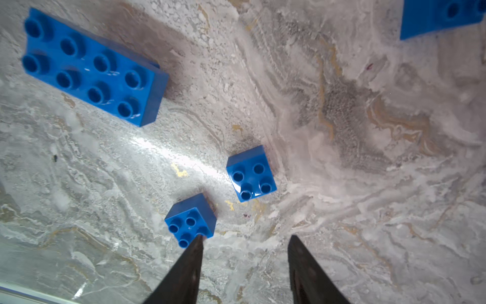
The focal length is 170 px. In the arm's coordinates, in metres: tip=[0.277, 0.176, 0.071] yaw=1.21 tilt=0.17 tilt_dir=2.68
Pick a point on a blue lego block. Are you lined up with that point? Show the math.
Blue lego block: pixel (98, 72)
Going straight down, the gripper lands at: (243, 203)
Offset right in the picture ≈ -0.075 m
Offset up in the picture ≈ 0.085 m
Picture right, in the arm's axes = (cos(yaw), sin(yaw)) = (cos(1.21), sin(1.21)) = (0.353, 0.936)
Picture up, in the arm's axes = (-sin(yaw), cos(yaw)) = (-0.936, 0.353)
Move = offset right × picture right + offset up × picture up = -0.075 × (0.353, 0.936) + 0.085 × (-0.936, 0.353) = (-0.106, -0.040) m
Target = tip + move = (0.277, 0.176) + (-0.106, -0.040) = (0.171, 0.136) m
Distance to move = √((-0.106)² + (-0.040)²) = 0.113 m
Lined up (within 0.02 m)? 0.113 ≥ 0.02, so no
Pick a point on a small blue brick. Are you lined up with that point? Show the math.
Small blue brick: pixel (248, 170)
Going straight down, the gripper lands at: (243, 203)
Offset right in the picture ≈ 0.004 m
Offset up in the picture ≈ 0.024 m
Picture right, in the arm's axes = (cos(yaw), sin(yaw)) = (cos(1.21), sin(1.21)) = (0.353, 0.936)
Picture up, in the arm's axes = (-sin(yaw), cos(yaw)) = (-0.936, 0.353)
Move = offset right × picture right + offset up × picture up = 0.004 × (0.353, 0.936) + 0.024 × (-0.936, 0.353) = (-0.021, 0.012) m
Target = tip + move = (0.277, 0.176) + (-0.021, 0.012) = (0.256, 0.188) m
Distance to move = √((-0.021)² + 0.012²) = 0.024 m
Lined up (within 0.02 m)? 0.024 ≥ 0.02, so no
